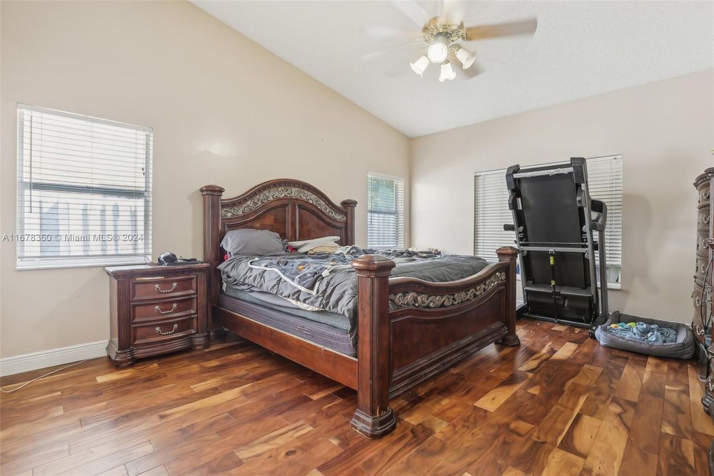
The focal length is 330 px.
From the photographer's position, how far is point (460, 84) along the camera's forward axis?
3.98 m

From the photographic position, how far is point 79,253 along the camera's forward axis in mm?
2770

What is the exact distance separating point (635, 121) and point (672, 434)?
3.32 m

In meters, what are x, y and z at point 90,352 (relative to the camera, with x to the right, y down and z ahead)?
(-2.25, 0.97, 2.80)

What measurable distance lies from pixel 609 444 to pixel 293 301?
187 cm

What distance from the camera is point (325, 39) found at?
3.57 metres

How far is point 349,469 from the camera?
4.83ft

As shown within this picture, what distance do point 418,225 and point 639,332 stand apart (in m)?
3.23

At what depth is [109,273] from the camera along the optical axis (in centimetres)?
263

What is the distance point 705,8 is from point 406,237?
4.06m

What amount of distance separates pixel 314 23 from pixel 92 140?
231 centimetres

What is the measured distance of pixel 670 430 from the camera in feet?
5.71

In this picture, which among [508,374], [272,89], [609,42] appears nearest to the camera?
[508,374]

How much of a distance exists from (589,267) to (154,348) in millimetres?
4195

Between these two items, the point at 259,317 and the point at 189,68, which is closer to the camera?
the point at 259,317

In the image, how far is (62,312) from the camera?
2.69 metres

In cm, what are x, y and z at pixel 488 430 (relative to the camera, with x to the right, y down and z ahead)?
(70, 102, 176)

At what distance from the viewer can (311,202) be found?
4266mm

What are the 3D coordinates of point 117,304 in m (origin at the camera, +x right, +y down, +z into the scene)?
(-1.86, 0.52, 2.58)

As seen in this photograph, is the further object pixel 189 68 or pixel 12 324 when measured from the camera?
pixel 189 68

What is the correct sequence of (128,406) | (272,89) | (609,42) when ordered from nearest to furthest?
(128,406) < (609,42) < (272,89)

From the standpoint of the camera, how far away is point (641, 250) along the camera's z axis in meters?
3.64

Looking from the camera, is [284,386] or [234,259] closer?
[284,386]
